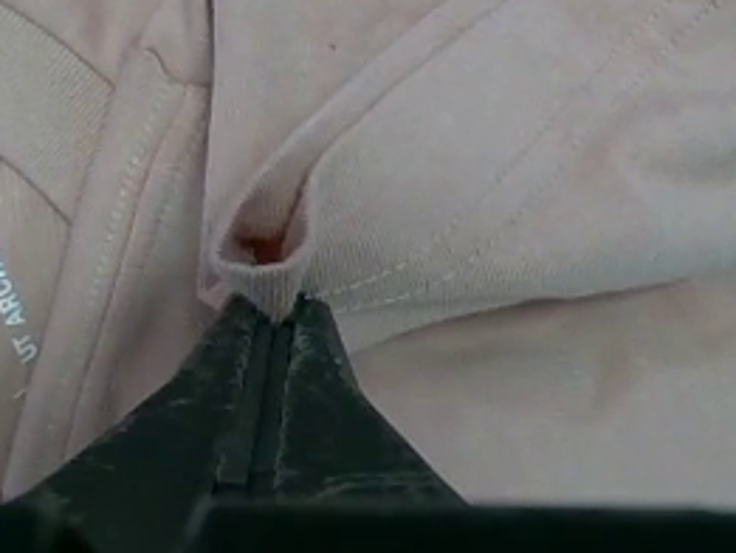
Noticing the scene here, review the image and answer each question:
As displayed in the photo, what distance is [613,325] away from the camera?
0.714ft

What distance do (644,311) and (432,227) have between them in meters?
0.054

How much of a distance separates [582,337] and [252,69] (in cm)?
8.1

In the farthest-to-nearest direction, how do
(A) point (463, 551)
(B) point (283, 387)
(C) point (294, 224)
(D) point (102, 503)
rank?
(C) point (294, 224)
(B) point (283, 387)
(D) point (102, 503)
(A) point (463, 551)

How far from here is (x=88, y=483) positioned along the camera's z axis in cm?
8.4

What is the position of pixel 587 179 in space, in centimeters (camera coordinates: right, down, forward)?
(3.9, -1.8, 20.1)

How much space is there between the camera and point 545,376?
214mm

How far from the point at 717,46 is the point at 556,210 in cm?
4.6

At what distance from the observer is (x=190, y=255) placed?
0.196 meters

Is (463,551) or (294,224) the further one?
(294,224)

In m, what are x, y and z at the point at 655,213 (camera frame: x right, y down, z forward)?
(0.052, -0.012, 0.205)

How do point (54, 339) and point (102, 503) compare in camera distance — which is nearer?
point (102, 503)

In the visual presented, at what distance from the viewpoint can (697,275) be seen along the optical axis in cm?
21.7

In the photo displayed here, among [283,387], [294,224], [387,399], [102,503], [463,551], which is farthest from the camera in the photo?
[387,399]

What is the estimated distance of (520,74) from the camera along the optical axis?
0.652 ft

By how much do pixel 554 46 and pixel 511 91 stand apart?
1.3 centimetres

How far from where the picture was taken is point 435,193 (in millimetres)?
190

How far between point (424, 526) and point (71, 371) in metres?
0.165

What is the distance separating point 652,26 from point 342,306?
8.0 centimetres

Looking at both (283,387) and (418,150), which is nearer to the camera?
(283,387)

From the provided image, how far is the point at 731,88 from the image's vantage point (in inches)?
8.20

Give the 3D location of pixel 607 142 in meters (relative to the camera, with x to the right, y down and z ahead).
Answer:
(0.043, -0.024, 0.202)

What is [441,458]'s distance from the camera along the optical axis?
0.210 meters
